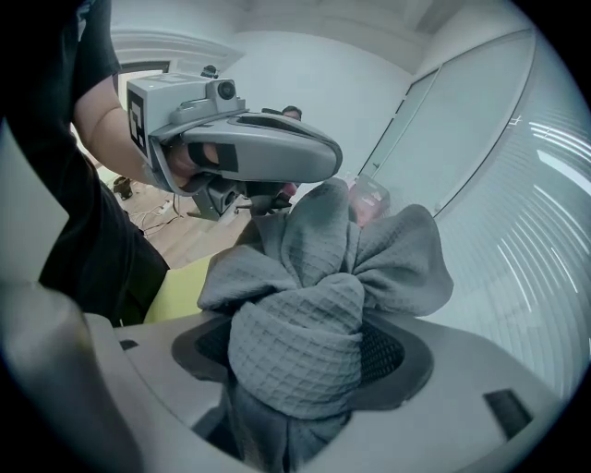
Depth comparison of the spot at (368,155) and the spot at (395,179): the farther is the spot at (368,155).
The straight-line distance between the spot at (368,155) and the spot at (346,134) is 0.48 m.
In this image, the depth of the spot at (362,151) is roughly 1.90 m.
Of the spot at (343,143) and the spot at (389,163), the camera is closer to the spot at (389,163).
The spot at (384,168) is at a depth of 1.13 m.
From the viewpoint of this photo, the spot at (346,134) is 1.82 m away.
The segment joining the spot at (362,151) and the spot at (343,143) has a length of 0.33 m.
